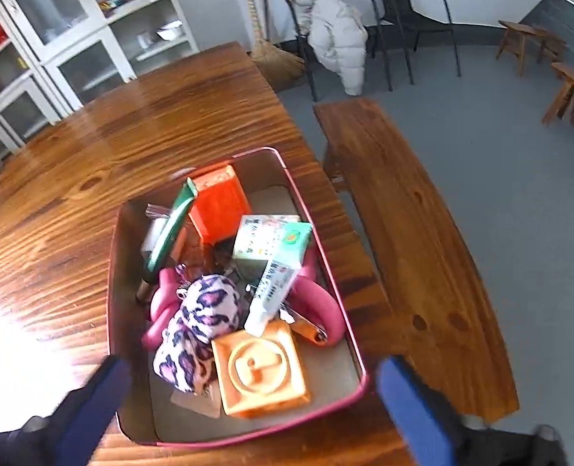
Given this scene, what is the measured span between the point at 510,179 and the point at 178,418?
5.421ft

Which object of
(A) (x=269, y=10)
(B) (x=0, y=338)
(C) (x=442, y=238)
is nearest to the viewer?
(B) (x=0, y=338)

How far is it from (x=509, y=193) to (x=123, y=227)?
5.062ft

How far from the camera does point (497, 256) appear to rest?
3.386 ft

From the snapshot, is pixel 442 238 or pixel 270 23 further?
pixel 270 23

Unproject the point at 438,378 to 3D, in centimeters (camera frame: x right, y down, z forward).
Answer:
(27.4, 24.3, 45.2)

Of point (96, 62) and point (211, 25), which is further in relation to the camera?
point (211, 25)

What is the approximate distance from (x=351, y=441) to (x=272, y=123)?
397 millimetres

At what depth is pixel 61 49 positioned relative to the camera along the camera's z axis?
108.4 cm

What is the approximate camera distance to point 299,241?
0.231 metres

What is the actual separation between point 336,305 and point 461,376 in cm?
41.7

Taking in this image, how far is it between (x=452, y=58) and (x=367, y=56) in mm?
781

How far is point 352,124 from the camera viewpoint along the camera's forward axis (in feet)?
2.883

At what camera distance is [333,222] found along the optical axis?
0.999 ft

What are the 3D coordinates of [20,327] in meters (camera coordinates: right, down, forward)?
(-0.361, 0.118, 0.287)

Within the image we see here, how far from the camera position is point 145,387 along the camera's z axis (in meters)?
0.220

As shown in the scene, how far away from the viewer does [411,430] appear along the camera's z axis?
76 mm

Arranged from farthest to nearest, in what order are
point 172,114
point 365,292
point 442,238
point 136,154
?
point 442,238, point 172,114, point 136,154, point 365,292

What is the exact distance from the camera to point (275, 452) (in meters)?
0.186

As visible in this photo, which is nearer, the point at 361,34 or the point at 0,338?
the point at 0,338

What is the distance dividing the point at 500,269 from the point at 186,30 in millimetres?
1859

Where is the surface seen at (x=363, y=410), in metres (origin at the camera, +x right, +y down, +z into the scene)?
(0.061, 0.129, 0.197)

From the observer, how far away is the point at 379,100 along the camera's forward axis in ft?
5.583
